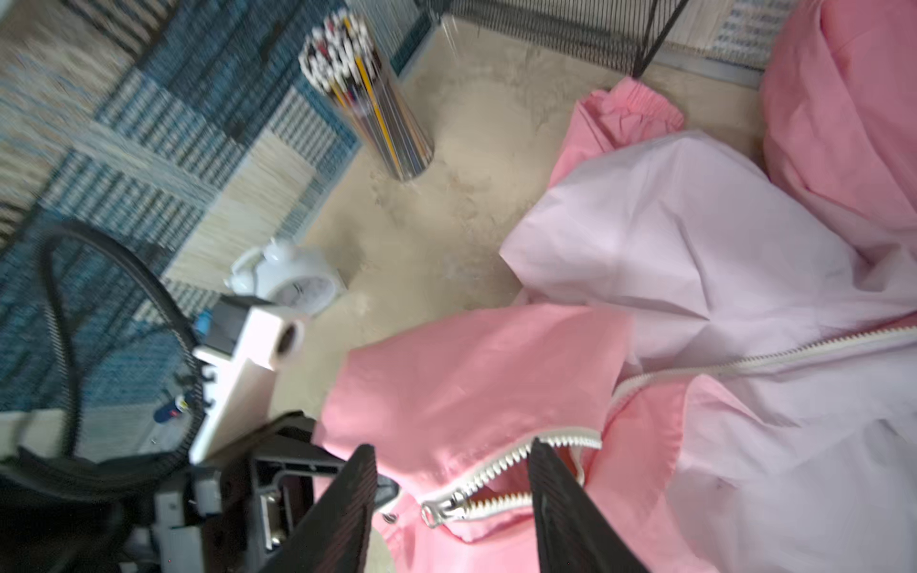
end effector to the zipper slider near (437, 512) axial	0.039 meters
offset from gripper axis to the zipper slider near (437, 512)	0.007 meters left, 0.088 meters down
